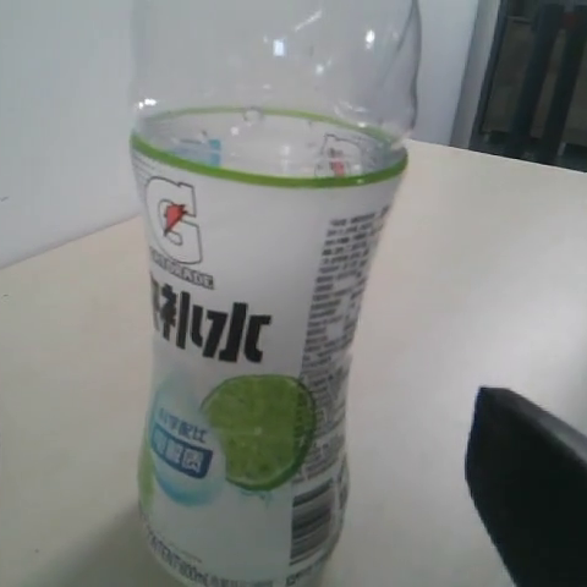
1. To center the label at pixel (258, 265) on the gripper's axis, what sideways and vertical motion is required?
0.004 m to the right / 0.024 m up
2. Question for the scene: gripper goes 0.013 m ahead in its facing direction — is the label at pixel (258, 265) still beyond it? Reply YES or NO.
YES
